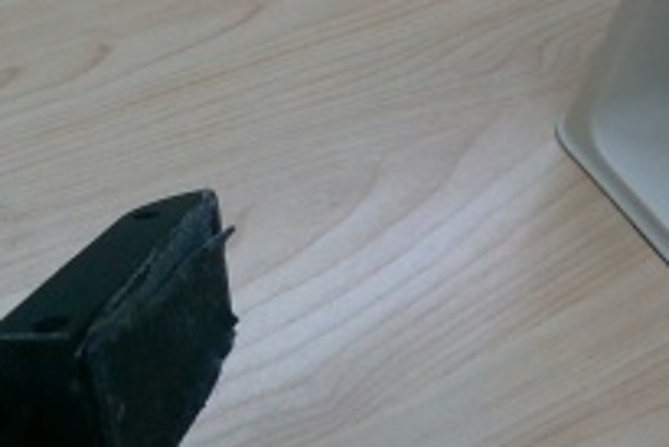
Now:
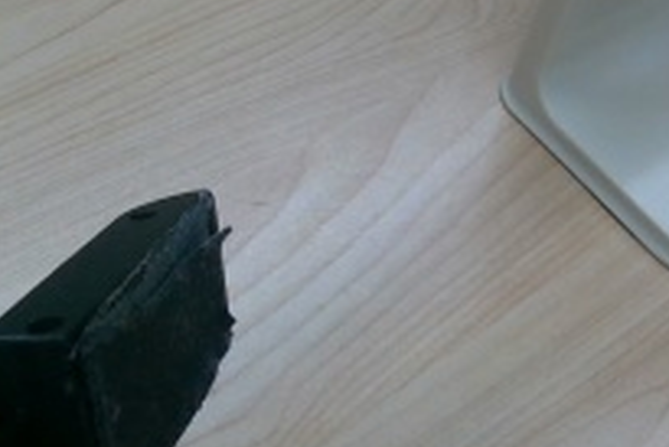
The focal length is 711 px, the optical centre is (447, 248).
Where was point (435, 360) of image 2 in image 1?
[478, 353]
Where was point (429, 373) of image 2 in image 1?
[471, 363]
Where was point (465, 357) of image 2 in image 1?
[505, 353]
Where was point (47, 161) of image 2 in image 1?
[158, 152]
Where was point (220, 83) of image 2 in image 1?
[310, 101]
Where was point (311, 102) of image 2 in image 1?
[387, 124]
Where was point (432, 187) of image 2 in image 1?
[488, 205]
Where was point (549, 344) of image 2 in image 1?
[584, 351]
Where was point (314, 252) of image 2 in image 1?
[379, 250]
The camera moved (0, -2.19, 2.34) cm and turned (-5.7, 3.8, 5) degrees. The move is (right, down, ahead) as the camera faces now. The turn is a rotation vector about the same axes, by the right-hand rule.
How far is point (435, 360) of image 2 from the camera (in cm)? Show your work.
Same point in image 1: (478, 353)
Lens distortion: small
With the camera's turn undone = (478, 353) rotated by (5.7, -3.8, -5) degrees = (437, 281)
Shift in y = 281 - 360 = -79 px
Pixels from centre = 281 - 248 = 33 px
Depth = (focal length * move down - pixels from centre * move ahead) / shift = (711 * (-2.19) - 33 * 2.34) / (-79) = (-1557.09 - 77.22) / (-79) = -1634.31 / (-79) = 20.7 cm
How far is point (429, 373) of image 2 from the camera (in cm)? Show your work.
Same point in image 1: (471, 363)
Lens distortion: small
With the camera's turn undone = (471, 363) rotated by (5.7, -3.8, -5) degrees = (431, 291)
Shift in y = 291 - 373 = -82 px
Pixels from centre = 291 - 248 = 43 px
Depth = (focal length * move down - pixels from centre * move ahead) / shift = (711 * (-2.19) - 43 * 2.34) / (-82) = (-1557.09 - 100.62) / (-82) = -1657.71 / (-82) = 20.2 cm
